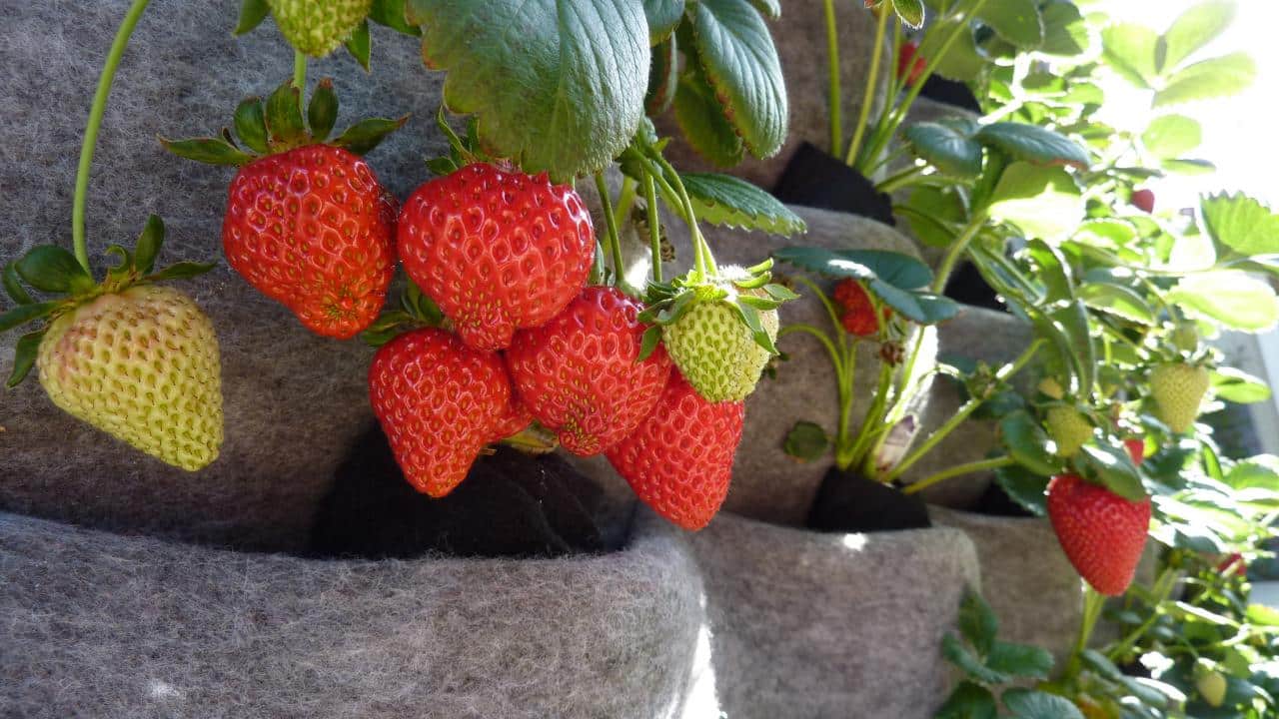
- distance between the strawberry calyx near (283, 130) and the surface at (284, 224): 1.9 centimetres
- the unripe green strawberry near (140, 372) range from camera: 18.2 centimetres
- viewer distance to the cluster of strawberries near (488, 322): 18.8 centimetres
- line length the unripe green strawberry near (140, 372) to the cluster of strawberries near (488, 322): 6.1 centimetres
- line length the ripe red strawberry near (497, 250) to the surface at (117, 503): 11.4 centimetres
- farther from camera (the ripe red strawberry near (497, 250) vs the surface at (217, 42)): The surface at (217, 42)
